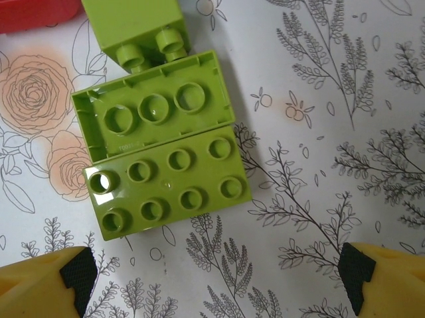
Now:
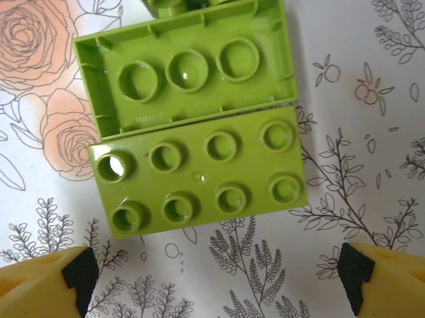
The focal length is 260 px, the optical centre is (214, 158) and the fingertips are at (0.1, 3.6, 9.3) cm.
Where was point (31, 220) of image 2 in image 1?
[39, 238]
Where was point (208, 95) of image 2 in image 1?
[172, 125]
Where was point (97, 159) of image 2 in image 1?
[89, 177]
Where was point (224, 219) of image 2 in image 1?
[189, 216]
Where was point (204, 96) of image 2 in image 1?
[169, 126]
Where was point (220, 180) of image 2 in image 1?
[182, 186]
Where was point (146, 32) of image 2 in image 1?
[122, 84]
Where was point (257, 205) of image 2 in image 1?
[213, 202]
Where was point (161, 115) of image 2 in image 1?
[138, 143]
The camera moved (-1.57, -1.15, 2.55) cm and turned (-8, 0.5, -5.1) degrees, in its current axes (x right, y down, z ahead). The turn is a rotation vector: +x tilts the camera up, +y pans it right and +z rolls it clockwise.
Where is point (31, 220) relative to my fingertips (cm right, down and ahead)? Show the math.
Same point in image 1: (39, 238)
Lens distortion: small
Without the rotation = (39, 238) rotated by (8, -0.5, 5.1) degrees = (36, 185)
Shift in y = 185 - 220 = -35 px
Pixels from centre = 185 - 158 = 27 px
Depth = (focal length * move down - pixels from centre * move ahead) / shift = (260 * (-1.15) - 27 * 2.55) / (-35) = (-299 - 68.85) / (-35) = -367.85 / (-35) = 10.5 cm
Right of the camera = (x - centre x) * depth / focal length = (31 - 214) * 10.5 / 260 = -7.4 cm
Down from the camera = (y - centre y) * depth / focal length = (220 - 158) * 10.5 / 260 = 2.5 cm
From the fingertips = (right, down, depth) - fingertips = (-7.4, 2.5, 10.5) - (0.1, 3.6, 9.3) = (-7.5, -1.1, 1.2) cm
Is that point where the fingertips would close? no
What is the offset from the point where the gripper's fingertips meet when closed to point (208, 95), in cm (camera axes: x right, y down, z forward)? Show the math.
Same point in image 1: (172, 125)
Lens distortion: small
Without the rotation = (172, 125) rotated by (8, -0.5, 5.1) degrees = (173, 83)
Shift in x = 173 - 208 = -35 px
Pixels from centre = 173 - 214 = -41 px
Depth = (focal length * move right - pixels from centre * move ahead) / shift = (260 * (-1.57) - (-41) * 2.55) / (-35) = (-408.2 - (-104.55)) / (-35) = -303.65 / (-35) = 8.7 cm
Right of the camera = (x - centre x) * depth / focal length = (208 - 214) * 8.7 / 260 = -0.2 cm
Down from the camera = (y - centre y) * depth / focal length = (95 - 158) * 8.7 / 260 = -2.1 cm
From the fingertips = (right, down, depth) - fingertips = (-0.2, -2.1, 8.7) - (0.1, 3.6, 9.3) = (-0.3, -5.7, -0.6) cm
Is that point where the fingertips would close? no
